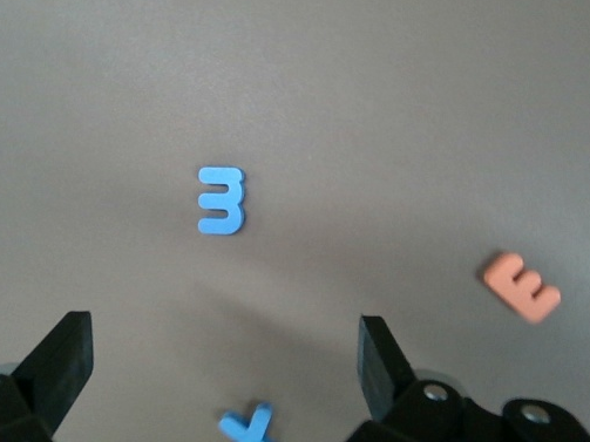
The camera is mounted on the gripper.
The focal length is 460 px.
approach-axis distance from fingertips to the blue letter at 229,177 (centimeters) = 8.8
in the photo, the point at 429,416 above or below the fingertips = below
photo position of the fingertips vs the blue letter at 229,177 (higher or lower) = lower
